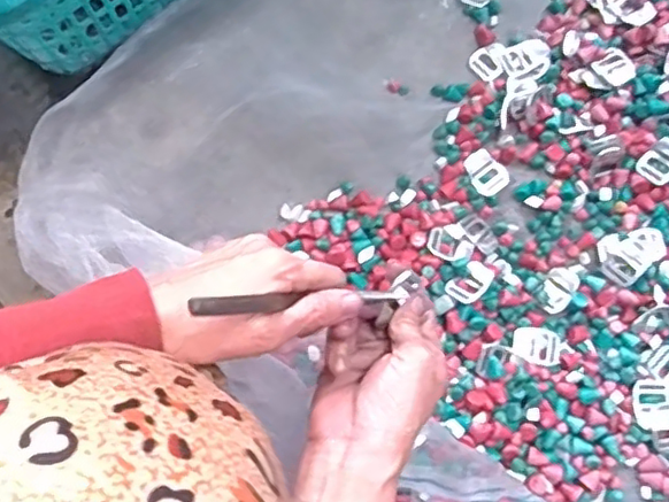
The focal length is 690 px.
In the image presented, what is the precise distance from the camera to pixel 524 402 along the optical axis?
553 mm

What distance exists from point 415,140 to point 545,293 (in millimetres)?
174

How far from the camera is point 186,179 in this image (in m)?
0.593

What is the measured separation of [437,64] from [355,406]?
1.250ft

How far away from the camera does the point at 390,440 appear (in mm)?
358

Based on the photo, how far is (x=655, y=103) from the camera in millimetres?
596

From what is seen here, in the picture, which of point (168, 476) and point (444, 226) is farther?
point (444, 226)

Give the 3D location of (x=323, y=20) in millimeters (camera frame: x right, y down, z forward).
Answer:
(-10, -215, 639)

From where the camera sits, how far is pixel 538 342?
1.876 ft

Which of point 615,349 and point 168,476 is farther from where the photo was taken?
point 615,349

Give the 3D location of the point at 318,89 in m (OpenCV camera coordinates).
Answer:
(-0.013, -0.137, 0.581)

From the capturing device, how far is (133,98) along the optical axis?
60.8 centimetres

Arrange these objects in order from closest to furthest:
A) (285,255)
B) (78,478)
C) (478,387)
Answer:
(78,478) → (285,255) → (478,387)

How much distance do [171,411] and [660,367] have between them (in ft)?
1.684

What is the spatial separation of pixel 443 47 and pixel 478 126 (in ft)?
0.287

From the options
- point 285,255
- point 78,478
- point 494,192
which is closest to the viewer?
point 78,478

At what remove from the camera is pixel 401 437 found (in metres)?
0.361

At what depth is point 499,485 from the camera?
462 millimetres

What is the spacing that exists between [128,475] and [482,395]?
45.2 cm

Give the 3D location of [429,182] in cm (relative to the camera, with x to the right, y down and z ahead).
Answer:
(8.4, -6.1, 61.1)

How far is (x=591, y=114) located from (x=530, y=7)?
4.83 inches

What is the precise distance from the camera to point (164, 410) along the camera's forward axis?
0.514 feet

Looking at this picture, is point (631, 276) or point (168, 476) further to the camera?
point (631, 276)
